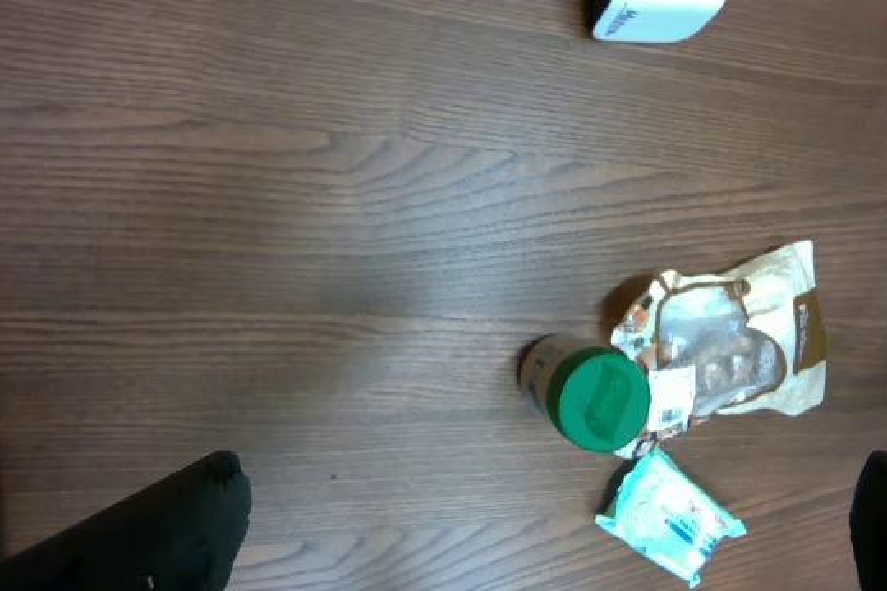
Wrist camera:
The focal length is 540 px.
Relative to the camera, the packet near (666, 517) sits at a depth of 43.5 cm.
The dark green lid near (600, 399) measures 6.7 cm across.
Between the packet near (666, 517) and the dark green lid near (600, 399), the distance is 16.6 cm.
